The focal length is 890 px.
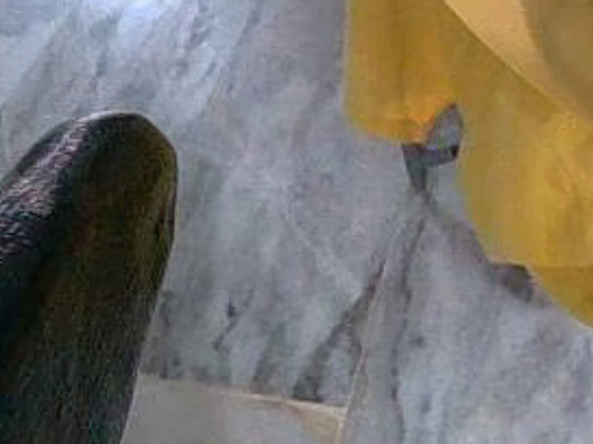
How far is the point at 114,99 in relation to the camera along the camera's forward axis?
49.32 inches

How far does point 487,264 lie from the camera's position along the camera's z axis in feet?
3.166

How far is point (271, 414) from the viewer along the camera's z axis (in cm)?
92.1

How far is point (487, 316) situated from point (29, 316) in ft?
2.918

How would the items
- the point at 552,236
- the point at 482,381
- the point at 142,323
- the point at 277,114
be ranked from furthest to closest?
1. the point at 277,114
2. the point at 482,381
3. the point at 552,236
4. the point at 142,323

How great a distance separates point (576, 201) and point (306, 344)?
1.732 ft

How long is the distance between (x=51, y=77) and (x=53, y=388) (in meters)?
1.296

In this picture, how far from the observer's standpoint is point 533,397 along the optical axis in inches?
34.11

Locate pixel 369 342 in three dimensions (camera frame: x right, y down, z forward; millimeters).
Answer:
(78, 124, 942)

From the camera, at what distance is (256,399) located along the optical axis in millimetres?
934

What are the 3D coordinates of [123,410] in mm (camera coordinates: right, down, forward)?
(-17, 19, 97)

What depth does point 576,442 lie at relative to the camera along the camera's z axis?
0.832 metres

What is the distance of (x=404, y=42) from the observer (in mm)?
553

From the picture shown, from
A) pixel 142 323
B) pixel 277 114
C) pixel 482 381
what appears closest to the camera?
pixel 142 323

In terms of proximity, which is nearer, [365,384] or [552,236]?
[552,236]

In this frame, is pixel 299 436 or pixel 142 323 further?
pixel 299 436

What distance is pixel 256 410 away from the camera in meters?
0.928

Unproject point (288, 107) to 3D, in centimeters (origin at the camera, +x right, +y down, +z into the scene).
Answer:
(-0.8, -15.1, 117.3)

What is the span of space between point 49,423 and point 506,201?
46.6 cm

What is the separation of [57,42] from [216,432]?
2.300 feet

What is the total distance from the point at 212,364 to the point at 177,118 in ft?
1.231

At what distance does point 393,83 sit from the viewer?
1.905ft

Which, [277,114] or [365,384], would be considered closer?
[365,384]
